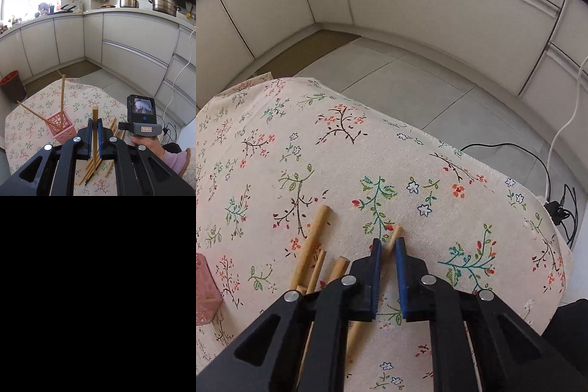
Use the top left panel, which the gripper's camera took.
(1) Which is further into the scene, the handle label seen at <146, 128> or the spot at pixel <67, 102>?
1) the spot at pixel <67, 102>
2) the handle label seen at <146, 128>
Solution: 1) the spot at pixel <67, 102>
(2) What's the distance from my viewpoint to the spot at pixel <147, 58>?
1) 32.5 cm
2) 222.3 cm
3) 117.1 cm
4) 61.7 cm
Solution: 4) 61.7 cm
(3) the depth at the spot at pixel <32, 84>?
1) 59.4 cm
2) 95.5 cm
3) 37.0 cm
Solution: 2) 95.5 cm
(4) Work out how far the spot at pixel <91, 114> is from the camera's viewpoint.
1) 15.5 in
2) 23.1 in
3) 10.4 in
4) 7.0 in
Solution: 1) 15.5 in
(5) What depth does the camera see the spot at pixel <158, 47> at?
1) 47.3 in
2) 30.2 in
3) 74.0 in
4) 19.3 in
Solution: 4) 19.3 in
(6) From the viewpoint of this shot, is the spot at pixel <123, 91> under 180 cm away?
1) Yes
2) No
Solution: 1) Yes
